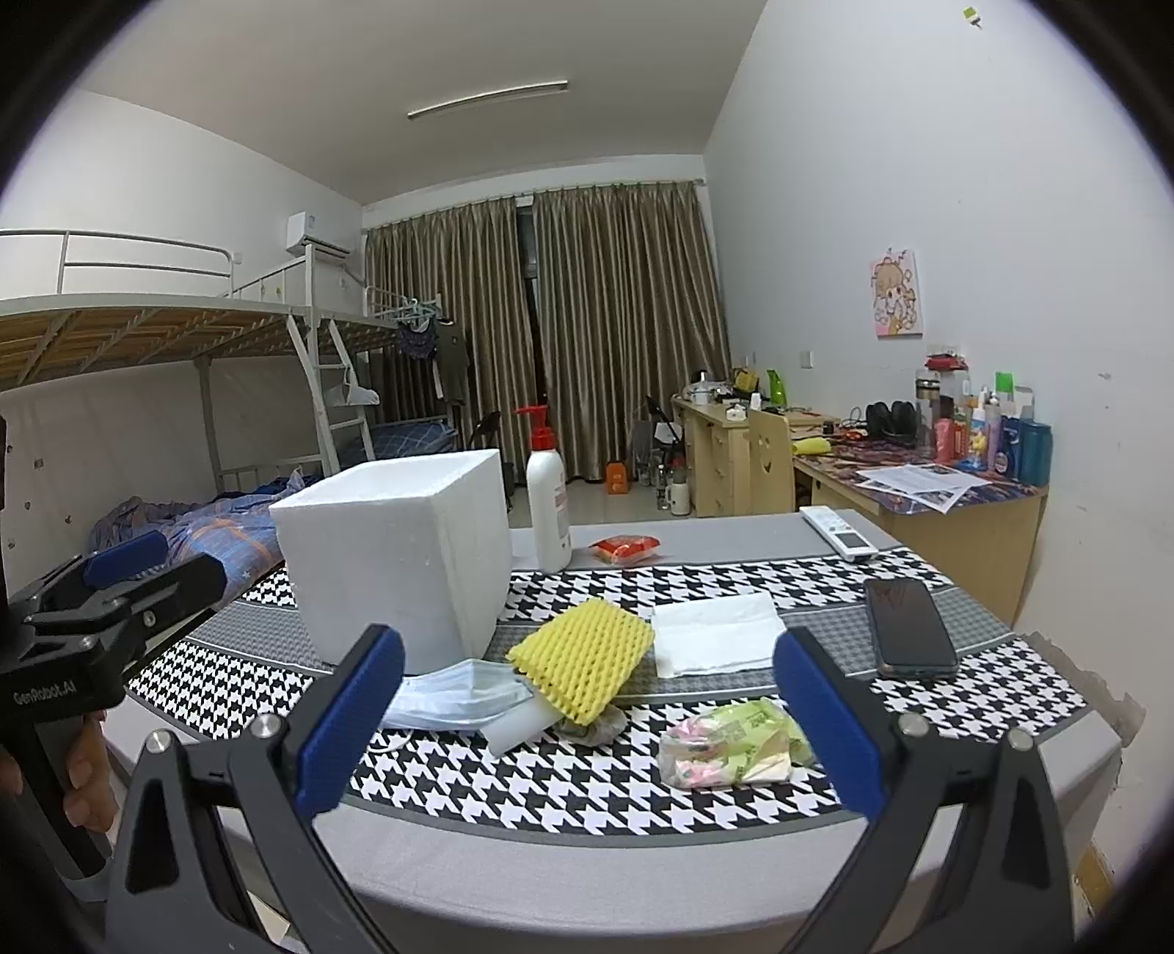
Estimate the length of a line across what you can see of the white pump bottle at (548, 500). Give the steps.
Physical size ≈ 19.9 cm
Edge pixels: (536, 405), (557, 571)
Apparent size = √((557 - 536)² + (571 - 405)²) = 167 px
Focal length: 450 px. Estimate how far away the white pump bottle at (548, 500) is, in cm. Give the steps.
Depth = focal length × physical size / apparent size = 450 × 19.9 / 167 = 53.6 cm
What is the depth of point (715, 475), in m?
2.223
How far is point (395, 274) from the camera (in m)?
3.655
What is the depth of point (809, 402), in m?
2.142
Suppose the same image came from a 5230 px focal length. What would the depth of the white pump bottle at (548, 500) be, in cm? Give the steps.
Depth = focal length × physical size / apparent size = 5230 × 19.9 / 167 = 623.2 cm
